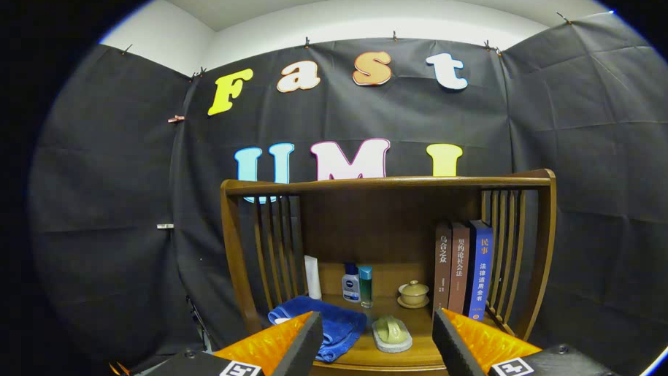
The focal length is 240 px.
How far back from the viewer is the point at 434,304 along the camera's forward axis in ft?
1.47

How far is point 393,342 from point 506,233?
14.21 inches

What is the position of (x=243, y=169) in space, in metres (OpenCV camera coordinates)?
(-0.452, -0.113, 1.131)

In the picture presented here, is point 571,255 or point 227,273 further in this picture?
point 227,273

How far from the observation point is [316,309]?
470 millimetres

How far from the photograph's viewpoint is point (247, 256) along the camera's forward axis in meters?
1.06

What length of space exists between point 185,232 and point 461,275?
1.39 meters

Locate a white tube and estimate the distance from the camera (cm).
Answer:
[313, 277], 61.8 cm

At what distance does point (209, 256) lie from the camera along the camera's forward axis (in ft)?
3.81

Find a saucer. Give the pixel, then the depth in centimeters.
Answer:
(412,304), 52.3 centimeters

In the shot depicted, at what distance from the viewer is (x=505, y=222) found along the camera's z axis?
414mm

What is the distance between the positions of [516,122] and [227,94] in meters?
1.54

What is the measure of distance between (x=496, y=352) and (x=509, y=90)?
132.8cm

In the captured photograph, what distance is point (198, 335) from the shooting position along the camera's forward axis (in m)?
1.15

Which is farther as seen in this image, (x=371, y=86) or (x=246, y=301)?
(x=371, y=86)

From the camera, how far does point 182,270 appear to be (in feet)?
3.80

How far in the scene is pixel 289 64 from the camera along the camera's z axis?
1.14m

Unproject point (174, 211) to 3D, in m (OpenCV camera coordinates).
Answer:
(-0.952, 0.114, 1.176)

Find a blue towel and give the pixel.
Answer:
(328, 328)

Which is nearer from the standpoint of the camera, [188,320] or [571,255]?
[571,255]

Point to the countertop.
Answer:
(415, 357)

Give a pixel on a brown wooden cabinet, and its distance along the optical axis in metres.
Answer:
[384, 360], 0.325 metres
